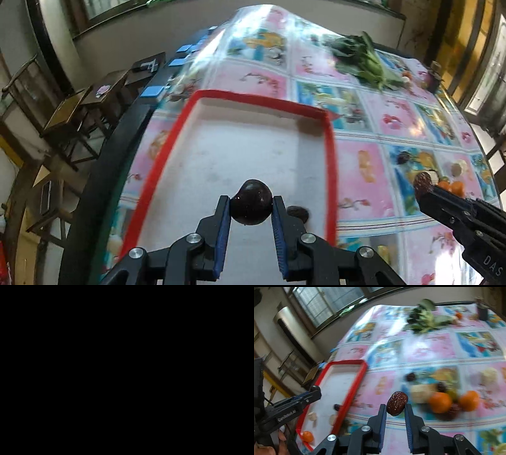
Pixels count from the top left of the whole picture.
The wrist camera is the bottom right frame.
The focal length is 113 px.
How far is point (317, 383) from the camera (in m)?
0.35
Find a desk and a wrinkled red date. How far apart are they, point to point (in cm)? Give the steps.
Desk: at (432, 350), depth ≈ 28.4 cm
Wrinkled red date: at (397, 403), depth ≈ 12.2 cm
Difference across the image ≈ 14.4 cm
Depth difference = 28.4 - 12.2 = 16.2 cm
Straight-line distance = √(difference across the image² + depth difference²) = √(14.4² + 16.2²) = 21.7 cm
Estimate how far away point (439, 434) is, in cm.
7.0
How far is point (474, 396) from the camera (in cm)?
14.2
